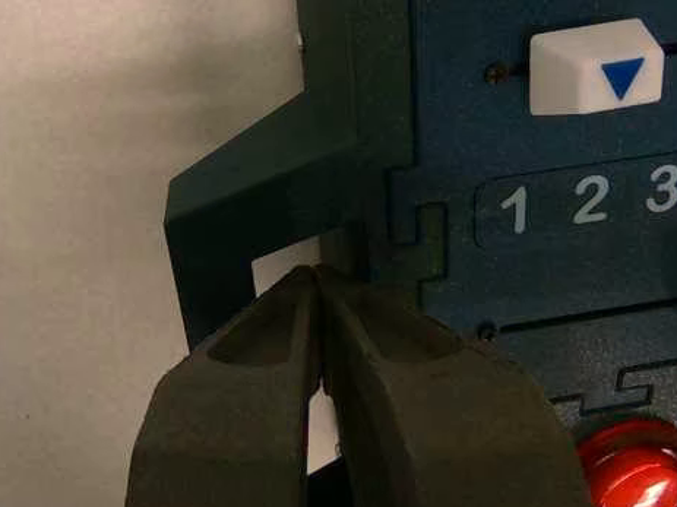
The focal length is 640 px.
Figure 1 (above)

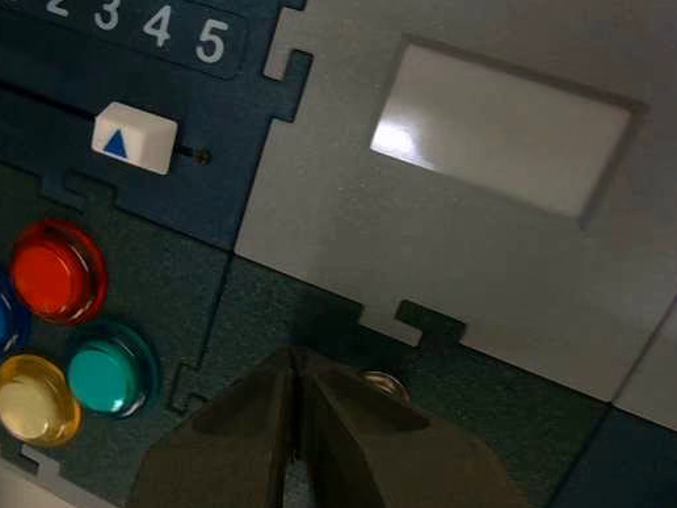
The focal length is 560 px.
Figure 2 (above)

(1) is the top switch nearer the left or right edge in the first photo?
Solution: right
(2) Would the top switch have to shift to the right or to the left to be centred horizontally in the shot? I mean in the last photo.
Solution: right
